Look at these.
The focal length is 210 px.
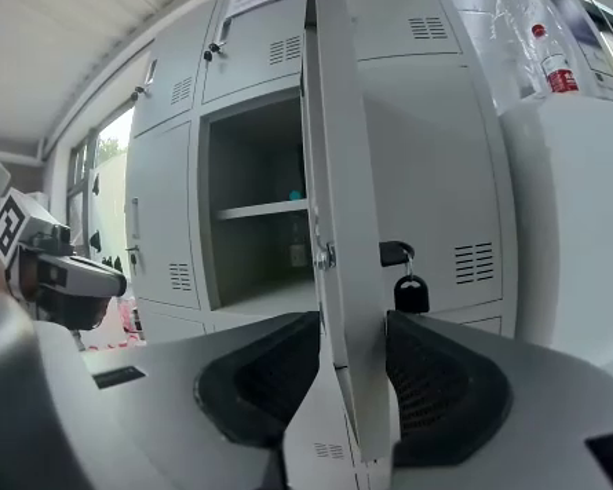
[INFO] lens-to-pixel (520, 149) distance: 0.21 metres
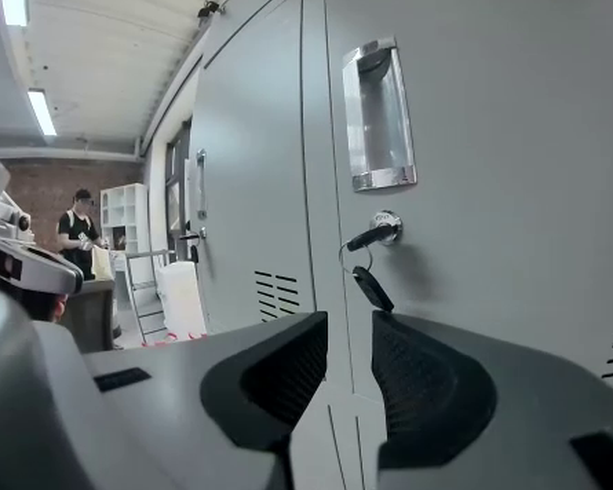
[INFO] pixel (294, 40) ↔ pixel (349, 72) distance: 0.09 metres
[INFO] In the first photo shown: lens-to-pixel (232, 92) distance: 0.37 metres
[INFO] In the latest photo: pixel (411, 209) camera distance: 0.11 metres
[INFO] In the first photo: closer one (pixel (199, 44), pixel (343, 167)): pixel (343, 167)
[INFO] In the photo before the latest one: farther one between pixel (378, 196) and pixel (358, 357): pixel (378, 196)
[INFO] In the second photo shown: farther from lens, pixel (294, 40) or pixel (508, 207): pixel (294, 40)
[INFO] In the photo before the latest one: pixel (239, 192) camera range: 0.53 metres
